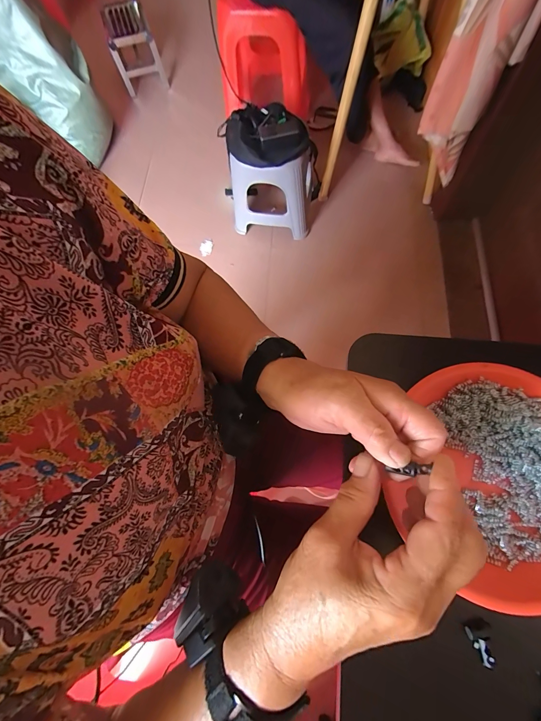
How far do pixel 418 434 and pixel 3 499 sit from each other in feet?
0.766

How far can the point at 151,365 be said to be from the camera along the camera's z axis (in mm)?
238

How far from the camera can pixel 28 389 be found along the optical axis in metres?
0.179

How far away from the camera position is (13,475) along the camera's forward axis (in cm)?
16.9

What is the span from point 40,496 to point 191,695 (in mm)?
157

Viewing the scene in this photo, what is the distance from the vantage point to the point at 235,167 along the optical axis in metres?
1.090

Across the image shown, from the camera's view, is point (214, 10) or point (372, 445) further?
point (214, 10)

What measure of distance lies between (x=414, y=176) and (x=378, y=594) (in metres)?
1.639

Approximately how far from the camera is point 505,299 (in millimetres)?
1078

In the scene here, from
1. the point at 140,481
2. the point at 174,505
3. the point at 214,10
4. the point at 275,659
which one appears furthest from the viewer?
the point at 214,10

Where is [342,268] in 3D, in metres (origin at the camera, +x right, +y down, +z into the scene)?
(0.421, -0.509, 1.695)

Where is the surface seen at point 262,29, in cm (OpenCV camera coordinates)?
(-1.4, -110.4, 108.1)

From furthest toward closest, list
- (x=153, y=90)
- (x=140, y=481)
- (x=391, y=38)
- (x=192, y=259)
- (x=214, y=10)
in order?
(x=153, y=90)
(x=391, y=38)
(x=214, y=10)
(x=192, y=259)
(x=140, y=481)

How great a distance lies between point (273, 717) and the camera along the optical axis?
160mm

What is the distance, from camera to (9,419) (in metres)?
0.171

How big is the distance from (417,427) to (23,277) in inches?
9.57

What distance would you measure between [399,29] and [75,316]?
2.099 metres

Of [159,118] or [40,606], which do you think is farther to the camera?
[159,118]

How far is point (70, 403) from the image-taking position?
193mm

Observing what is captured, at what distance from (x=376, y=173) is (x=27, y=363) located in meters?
1.683

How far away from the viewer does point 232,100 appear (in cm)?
120.0

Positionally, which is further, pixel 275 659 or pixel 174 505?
pixel 174 505

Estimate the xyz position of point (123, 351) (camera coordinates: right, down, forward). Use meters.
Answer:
(-0.103, -0.005, 0.224)
